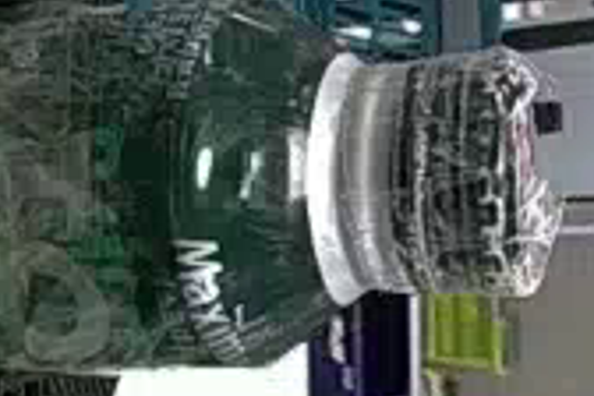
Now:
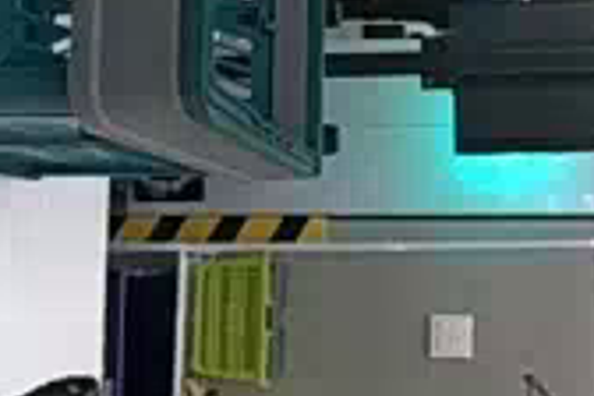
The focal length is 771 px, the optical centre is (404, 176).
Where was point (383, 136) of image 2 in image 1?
out of view
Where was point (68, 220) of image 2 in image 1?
hidden
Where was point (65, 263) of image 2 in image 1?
hidden
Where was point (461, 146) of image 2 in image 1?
out of view
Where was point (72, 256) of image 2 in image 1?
hidden
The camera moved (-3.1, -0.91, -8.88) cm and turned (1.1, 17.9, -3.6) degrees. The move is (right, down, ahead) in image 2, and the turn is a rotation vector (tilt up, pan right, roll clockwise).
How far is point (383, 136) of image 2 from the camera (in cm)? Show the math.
Same point in image 1: out of view, so can't triangulate
Estimated depth ≈ 240.7 cm
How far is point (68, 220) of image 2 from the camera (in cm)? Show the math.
Same point in image 1: hidden, so can't triangulate
Estimated depth ≈ 72.7 cm
